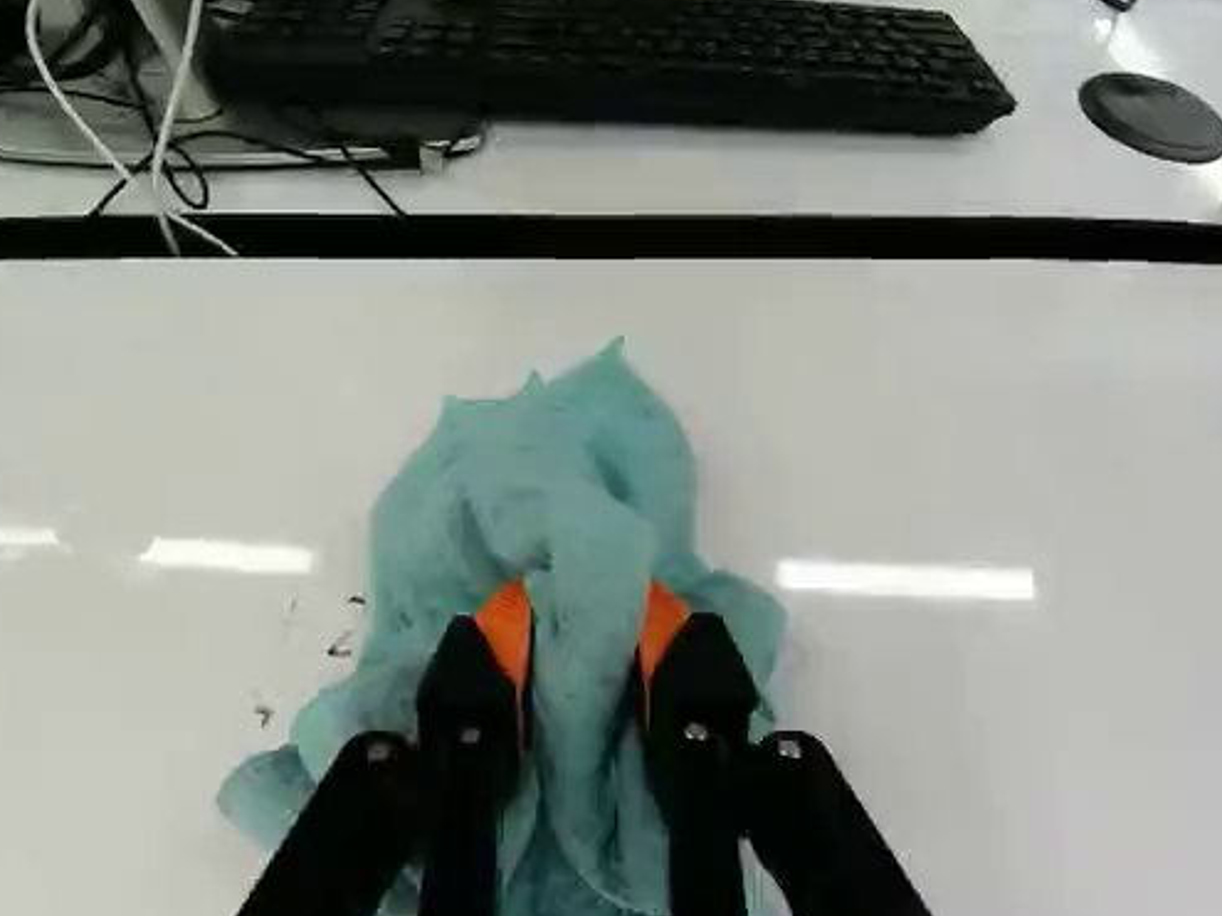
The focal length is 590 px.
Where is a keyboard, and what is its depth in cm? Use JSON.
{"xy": [536, 53], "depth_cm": 31.7}
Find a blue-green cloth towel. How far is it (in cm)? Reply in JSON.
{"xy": [559, 485], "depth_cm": 17.3}
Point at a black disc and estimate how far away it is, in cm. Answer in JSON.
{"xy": [1156, 117], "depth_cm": 33.9}
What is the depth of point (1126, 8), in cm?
39.6
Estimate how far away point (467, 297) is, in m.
0.284
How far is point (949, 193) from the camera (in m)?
0.311
